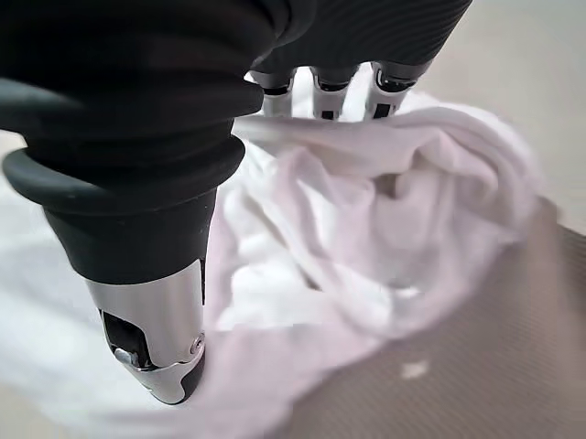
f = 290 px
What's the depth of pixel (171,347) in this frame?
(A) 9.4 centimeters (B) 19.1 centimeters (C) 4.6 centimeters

A

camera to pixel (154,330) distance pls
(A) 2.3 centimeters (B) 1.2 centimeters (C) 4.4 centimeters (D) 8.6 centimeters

D

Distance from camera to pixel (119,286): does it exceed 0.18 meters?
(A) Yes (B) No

B

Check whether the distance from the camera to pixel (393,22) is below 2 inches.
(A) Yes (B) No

B

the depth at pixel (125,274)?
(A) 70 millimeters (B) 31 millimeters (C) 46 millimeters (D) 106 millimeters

A

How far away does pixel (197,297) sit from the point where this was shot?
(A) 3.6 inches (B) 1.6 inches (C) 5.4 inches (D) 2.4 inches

A

